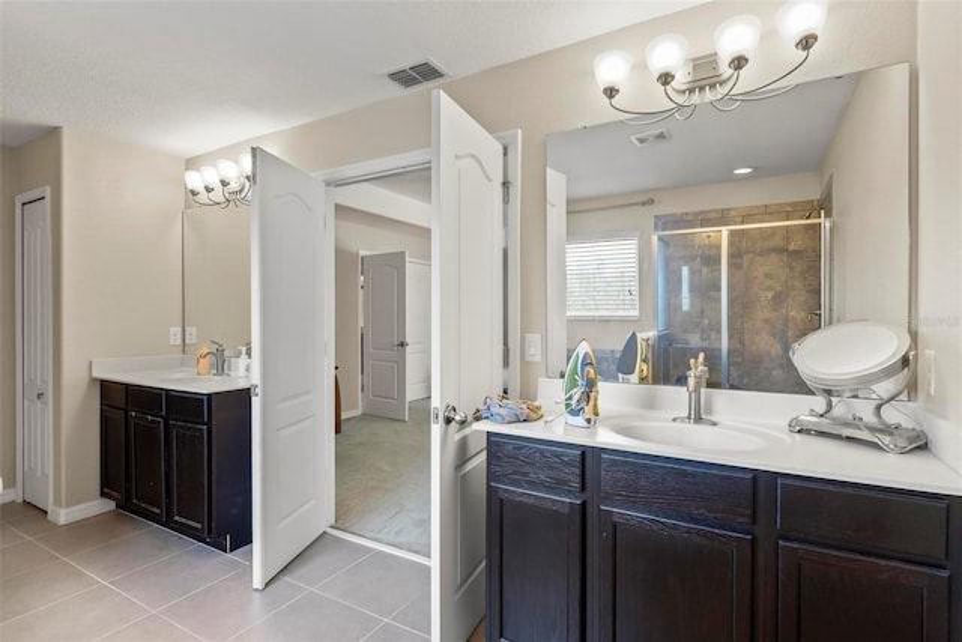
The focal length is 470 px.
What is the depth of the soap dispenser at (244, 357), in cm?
307.6
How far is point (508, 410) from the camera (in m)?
1.781
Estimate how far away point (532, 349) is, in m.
2.188
